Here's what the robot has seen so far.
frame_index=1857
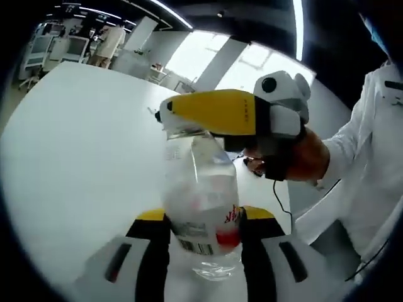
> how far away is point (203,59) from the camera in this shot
approx. 308 centimeters
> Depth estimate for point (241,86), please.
approx. 261 centimeters
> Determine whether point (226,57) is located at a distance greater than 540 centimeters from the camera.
nope
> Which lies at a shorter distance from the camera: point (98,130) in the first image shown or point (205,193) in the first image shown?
point (205,193) in the first image shown
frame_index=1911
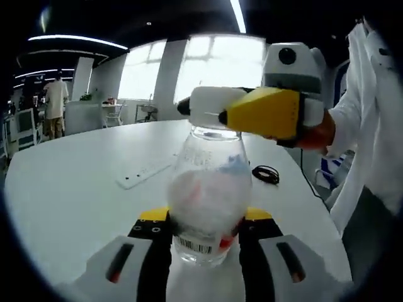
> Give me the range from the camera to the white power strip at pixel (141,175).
approx. 32 centimeters
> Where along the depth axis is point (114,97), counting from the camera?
approx. 352 centimeters
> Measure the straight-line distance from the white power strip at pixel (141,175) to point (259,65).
approx. 265 centimeters
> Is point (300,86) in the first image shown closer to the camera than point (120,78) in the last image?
yep
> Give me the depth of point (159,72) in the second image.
approx. 271 centimeters
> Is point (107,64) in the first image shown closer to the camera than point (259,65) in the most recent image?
yep
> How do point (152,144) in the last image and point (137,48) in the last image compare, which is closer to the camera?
point (152,144) in the last image
